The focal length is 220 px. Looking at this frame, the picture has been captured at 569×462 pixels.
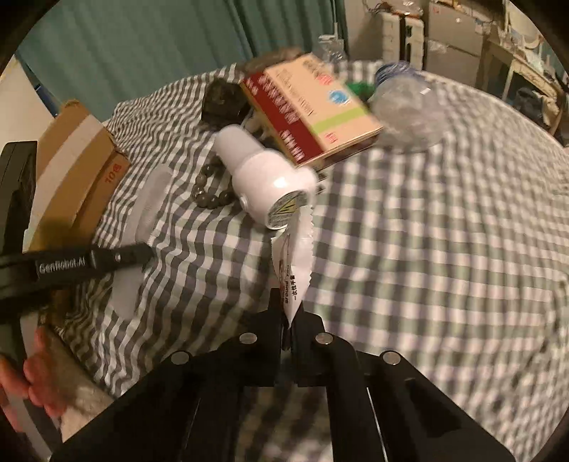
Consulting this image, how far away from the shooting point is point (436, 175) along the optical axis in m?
0.14

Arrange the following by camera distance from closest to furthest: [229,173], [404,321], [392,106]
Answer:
[404,321] < [392,106] < [229,173]

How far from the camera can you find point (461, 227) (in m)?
0.12

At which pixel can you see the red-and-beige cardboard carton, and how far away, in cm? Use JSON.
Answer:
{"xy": [313, 114], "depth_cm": 14.1}

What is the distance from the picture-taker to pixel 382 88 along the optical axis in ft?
0.43

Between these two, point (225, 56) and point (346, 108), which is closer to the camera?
point (346, 108)

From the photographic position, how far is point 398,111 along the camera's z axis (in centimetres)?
13.3

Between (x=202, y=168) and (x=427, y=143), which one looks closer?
(x=427, y=143)

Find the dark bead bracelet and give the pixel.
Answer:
[210, 194]

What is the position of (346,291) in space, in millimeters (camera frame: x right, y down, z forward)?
(37, 32, 126)

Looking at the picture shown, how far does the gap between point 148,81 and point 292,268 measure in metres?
1.23

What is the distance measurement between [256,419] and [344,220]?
0.465 ft

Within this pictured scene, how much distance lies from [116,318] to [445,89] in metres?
0.45

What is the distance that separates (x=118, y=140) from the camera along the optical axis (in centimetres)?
31.3

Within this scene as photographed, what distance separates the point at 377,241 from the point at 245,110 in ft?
0.62

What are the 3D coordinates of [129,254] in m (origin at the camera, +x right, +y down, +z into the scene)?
(-0.132, 0.014, 0.153)

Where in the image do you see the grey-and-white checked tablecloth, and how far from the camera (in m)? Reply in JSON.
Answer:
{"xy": [445, 249], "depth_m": 0.121}

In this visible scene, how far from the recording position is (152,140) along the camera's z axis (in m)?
0.26

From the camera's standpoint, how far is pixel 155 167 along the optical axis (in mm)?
225

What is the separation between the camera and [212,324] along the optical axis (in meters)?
0.13
